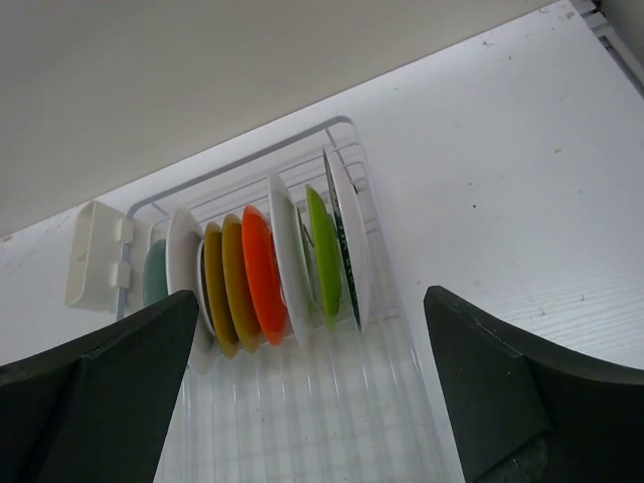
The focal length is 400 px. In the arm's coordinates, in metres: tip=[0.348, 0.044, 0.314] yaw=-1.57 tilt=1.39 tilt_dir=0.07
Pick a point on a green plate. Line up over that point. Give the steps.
Green plate: pixel (325, 240)
Going straight down, the gripper lands at: (433, 394)
Gap right in the picture ≈ -0.057 m
Gap up in the picture ≈ 0.116 m
Picture right, in the arm's axes = (cos(yaw), sin(yaw)) = (cos(-1.57), sin(-1.57)) = (0.001, -1.000)
Picture up, in the arm's axes = (-sin(yaw), cos(yaw)) = (1.000, 0.001)
Move = gap right × picture right + gap up × picture up = -0.057 × (0.001, -1.000) + 0.116 × (1.000, 0.001) = (0.116, 0.057) m
Goal = tip + move = (0.348, 0.044) + (0.116, 0.057) = (0.464, 0.101) m
Distance to move = √(0.116² + 0.057²) = 0.129 m
Lined up to begin with (within 0.02 m)? 0.129 ≥ 0.02, so no
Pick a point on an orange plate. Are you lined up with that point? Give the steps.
Orange plate: pixel (263, 272)
Going straight down, the gripper lands at: (433, 394)
Gap right in the picture ≈ -0.111 m
Gap up in the picture ≈ 0.090 m
Picture right, in the arm's axes = (cos(yaw), sin(yaw)) = (cos(-1.57), sin(-1.57)) = (0.001, -1.000)
Picture up, in the arm's axes = (-sin(yaw), cos(yaw)) = (1.000, 0.001)
Move = gap right × picture right + gap up × picture up = -0.111 × (0.001, -1.000) + 0.090 × (1.000, 0.001) = (0.090, 0.111) m
Goal = tip + move = (0.348, 0.044) + (0.090, 0.111) = (0.438, 0.155) m
Distance to move = √(0.090² + 0.111²) = 0.143 m
Lined up (within 0.02 m)? 0.143 ≥ 0.02, so no
